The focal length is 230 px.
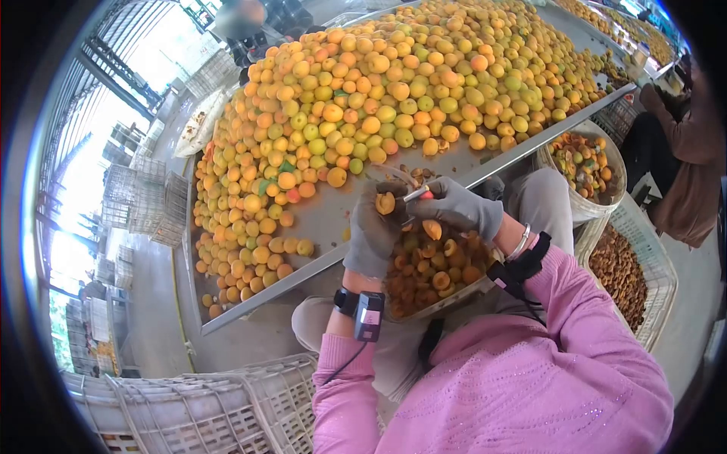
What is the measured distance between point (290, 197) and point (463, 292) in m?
0.490

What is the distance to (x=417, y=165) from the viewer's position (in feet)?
1.689

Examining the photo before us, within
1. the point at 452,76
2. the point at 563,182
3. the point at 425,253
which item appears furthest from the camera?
the point at 425,253

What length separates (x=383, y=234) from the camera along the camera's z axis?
0.343 m

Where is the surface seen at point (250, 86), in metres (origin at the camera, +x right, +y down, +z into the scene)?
(-0.357, -0.385, 0.467)

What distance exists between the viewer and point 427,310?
54.9 centimetres

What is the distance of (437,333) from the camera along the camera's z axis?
1.450 feet

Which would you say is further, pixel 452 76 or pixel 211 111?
pixel 211 111

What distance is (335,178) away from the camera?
1.728 ft

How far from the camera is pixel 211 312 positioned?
1.631ft

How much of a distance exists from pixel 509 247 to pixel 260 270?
1.703 ft

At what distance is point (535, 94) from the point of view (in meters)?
0.407

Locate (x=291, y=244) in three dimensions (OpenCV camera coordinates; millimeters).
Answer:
(-205, 34, 500)

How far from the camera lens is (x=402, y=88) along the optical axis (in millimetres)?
454

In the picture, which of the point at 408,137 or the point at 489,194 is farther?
the point at 489,194

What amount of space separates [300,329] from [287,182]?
1.128 ft

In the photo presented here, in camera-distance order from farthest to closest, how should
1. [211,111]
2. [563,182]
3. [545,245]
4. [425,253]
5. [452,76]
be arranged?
1. [211,111]
2. [425,253]
3. [452,76]
4. [563,182]
5. [545,245]

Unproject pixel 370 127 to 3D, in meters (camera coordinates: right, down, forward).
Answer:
(-0.027, -0.239, 0.508)

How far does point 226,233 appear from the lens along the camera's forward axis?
53.1 cm

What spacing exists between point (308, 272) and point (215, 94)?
3.493ft

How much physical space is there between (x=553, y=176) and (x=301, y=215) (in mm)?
591

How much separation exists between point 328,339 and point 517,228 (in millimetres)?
317

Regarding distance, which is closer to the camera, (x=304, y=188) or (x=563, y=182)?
(x=563, y=182)
